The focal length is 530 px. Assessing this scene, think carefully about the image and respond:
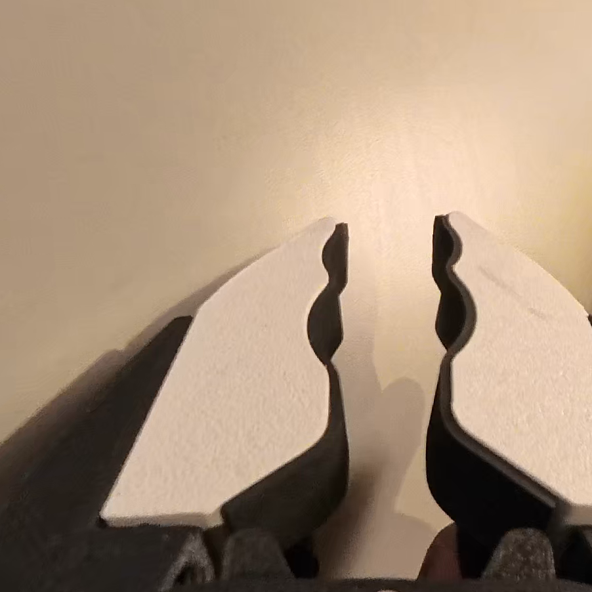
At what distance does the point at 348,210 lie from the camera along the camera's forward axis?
6.66 inches

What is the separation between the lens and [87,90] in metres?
0.147

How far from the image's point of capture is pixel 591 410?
7.0 cm

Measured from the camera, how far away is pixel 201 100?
0.520 feet

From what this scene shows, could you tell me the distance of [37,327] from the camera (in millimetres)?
130

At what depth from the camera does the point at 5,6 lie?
14.4cm

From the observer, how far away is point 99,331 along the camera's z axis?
0.442 feet
